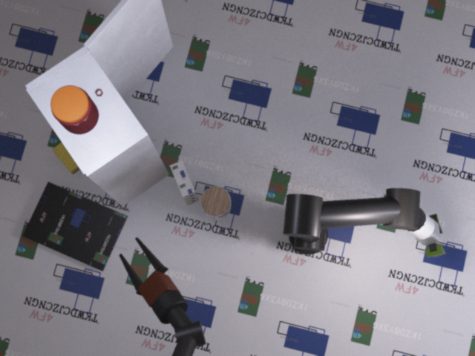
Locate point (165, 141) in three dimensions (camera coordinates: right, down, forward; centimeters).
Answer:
(-20.9, -10.6, 235.3)

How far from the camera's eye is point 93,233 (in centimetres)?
229.6

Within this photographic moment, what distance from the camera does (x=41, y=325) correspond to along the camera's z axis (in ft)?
7.45

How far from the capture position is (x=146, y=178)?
2189mm

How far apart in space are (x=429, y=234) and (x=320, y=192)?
39.0 centimetres

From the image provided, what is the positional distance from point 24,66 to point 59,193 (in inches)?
15.76

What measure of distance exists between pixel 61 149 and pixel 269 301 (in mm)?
728

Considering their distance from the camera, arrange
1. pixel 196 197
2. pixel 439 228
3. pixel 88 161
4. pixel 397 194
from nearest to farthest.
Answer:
pixel 88 161, pixel 397 194, pixel 439 228, pixel 196 197

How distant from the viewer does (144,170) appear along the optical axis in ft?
6.87

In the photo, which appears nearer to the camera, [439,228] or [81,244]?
[439,228]

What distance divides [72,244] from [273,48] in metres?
0.81

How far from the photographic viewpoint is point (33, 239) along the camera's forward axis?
229.4 cm

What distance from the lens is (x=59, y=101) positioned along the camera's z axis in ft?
5.54

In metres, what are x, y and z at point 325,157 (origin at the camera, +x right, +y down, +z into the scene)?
(0.254, -0.059, 2.344)

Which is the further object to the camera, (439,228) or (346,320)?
(346,320)

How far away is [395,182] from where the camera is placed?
2.33 metres

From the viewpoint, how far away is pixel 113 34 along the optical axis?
1.91 metres
